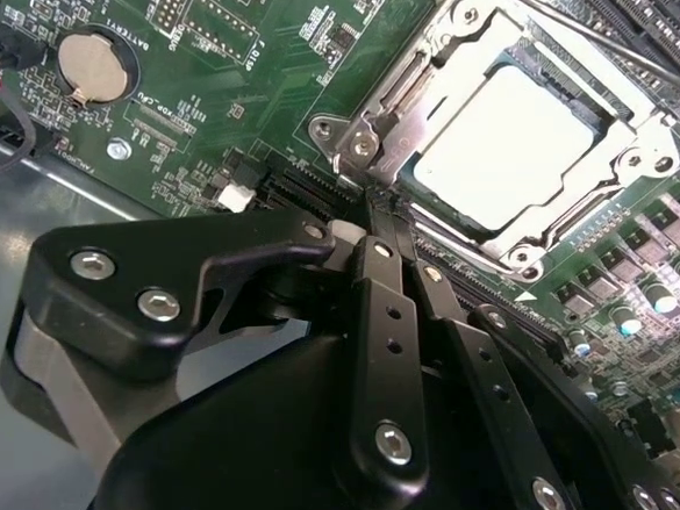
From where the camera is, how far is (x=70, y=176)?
6.20 inches

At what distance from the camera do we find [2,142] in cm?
14.6

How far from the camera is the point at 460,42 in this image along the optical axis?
123 millimetres

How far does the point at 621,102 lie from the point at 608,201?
0.104 feet

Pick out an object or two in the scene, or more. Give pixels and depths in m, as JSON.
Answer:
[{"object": "cpu", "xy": [500, 146], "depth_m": 0.137}, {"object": "closed cover", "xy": [424, 65], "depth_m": 0.127}]

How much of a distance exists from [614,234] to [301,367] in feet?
0.441

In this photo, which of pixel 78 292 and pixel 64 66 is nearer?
pixel 78 292

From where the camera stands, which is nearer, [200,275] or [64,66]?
[200,275]

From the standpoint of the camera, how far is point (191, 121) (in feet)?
0.483

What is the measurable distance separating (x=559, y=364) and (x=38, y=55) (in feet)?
0.697

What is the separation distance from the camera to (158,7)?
5.04 inches

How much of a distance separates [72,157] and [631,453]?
0.585ft

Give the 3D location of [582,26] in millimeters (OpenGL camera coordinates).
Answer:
(66, 62, -122)

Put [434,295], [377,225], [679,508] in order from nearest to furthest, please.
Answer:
1. [679,508]
2. [434,295]
3. [377,225]

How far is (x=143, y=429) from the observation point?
0.058 meters

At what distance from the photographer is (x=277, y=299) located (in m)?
0.107

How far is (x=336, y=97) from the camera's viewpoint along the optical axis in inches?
5.48

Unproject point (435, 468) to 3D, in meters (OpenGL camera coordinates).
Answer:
(0.015, -0.033, -0.070)
